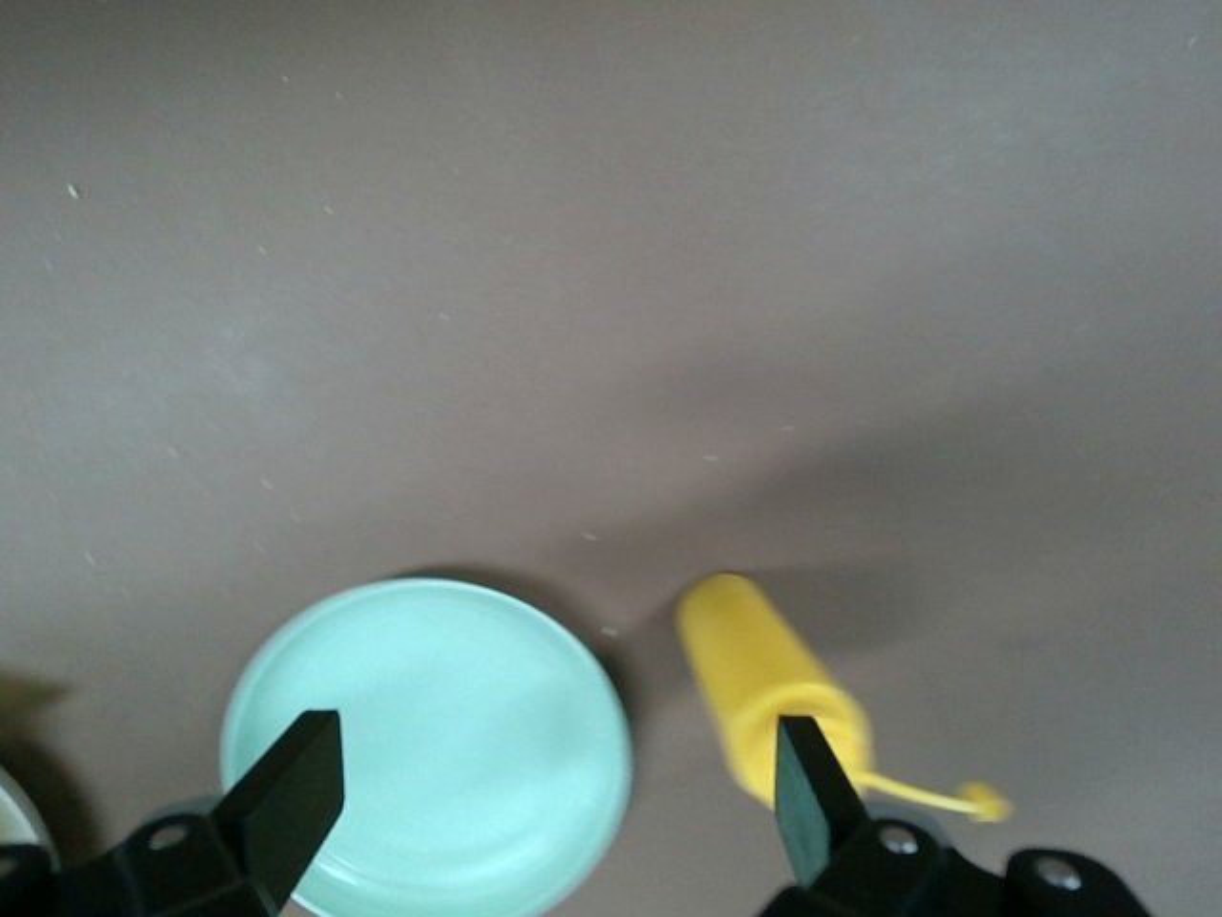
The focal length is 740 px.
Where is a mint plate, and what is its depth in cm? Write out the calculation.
Location: (430, 747)
Edge pixels: (220, 747), (631, 747)
Span in pixels = 631 - 220 = 411 px
Real span ~ 20.3 cm
Distance from the camera = focal length * real span / span in pixels = 740 * 20.3 / 411 = 36.5 cm
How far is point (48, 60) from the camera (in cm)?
33.0
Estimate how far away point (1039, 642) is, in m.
0.412
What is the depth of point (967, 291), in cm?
37.8
